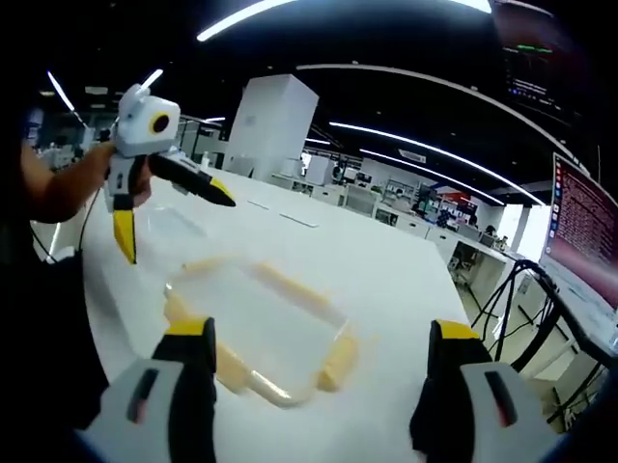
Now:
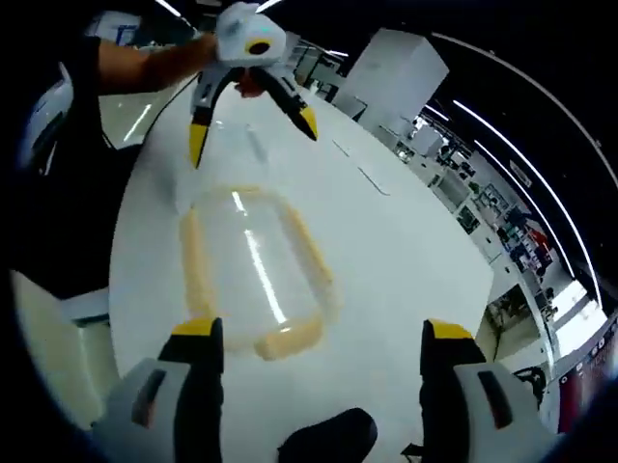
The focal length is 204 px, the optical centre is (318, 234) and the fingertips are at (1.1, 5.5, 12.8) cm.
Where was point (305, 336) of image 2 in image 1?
[349, 355]
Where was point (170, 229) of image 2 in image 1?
[155, 323]
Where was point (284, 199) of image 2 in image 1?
[244, 258]
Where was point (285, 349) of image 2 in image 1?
[342, 374]
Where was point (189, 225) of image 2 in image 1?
[177, 305]
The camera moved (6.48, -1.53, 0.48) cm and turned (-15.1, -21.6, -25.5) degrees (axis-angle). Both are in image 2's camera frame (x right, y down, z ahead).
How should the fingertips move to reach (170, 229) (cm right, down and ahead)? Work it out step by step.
Match in image 1: (155, 323)
Lens distortion: too large to triangulate
Depth ≈ 19.0 cm
Right of the camera ≈ -17.2 cm
Down from the camera ≈ -0.6 cm
From the fingertips = (right, down, depth) - fingertips = (-17.2, -0.6, 19.0) - (1.1, 5.5, 12.8) = (-18.3, -6.1, 6.2) cm
Would the fingertips close on that exact spot? no
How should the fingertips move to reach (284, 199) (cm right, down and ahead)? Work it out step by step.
Match in image 1: (244, 258)
Lens distortion: too large to triangulate
Depth ≈ 32.0 cm
Right of the camera ≈ -5.5 cm
Down from the camera ≈ -5.6 cm
From the fingertips = (right, down, depth) - fingertips = (-5.5, -5.6, 32.0) - (1.1, 5.5, 12.8) = (-6.6, -11.1, 19.2) cm
Would the fingertips close on that exact spot? no
